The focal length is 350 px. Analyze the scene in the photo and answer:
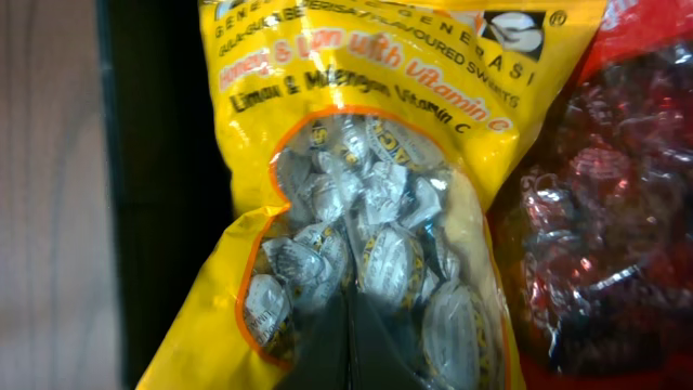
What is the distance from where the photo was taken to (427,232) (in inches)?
3.39

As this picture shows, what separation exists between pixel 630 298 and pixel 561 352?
0.021 m

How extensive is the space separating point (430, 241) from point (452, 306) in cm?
1.6

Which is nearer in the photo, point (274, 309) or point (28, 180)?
point (274, 309)

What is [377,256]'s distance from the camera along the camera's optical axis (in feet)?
0.279

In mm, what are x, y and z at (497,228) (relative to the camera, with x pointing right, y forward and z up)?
(42, 96, -9)

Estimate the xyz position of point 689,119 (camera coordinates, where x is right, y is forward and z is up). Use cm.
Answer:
(8.0, 8.1, 1.7)

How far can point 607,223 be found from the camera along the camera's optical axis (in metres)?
0.086

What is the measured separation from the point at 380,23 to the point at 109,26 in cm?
6.9

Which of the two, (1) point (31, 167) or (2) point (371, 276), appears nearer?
(2) point (371, 276)

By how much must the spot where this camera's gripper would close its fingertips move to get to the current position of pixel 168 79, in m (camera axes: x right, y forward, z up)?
(-0.053, 0.012, 0.070)

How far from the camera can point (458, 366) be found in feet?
0.261

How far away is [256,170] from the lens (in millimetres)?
91

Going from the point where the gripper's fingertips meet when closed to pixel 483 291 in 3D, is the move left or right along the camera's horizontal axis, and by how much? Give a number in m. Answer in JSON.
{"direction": "right", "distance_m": 0.034}

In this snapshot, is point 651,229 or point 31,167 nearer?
point 651,229

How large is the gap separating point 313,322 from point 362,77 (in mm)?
59

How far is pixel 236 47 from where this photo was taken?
8.8 cm

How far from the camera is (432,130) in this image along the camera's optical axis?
0.280 ft

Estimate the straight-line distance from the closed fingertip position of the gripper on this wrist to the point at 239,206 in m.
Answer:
0.042

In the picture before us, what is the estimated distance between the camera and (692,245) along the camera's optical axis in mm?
80

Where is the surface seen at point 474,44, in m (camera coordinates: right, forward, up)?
(0.031, 0.083, 0.035)

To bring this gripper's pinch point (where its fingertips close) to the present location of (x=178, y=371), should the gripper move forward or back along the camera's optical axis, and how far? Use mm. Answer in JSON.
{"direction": "back", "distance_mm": 21}

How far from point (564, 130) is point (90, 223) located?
0.686 feet

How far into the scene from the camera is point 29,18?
19.8 cm

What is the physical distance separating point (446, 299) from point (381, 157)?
3.7 centimetres
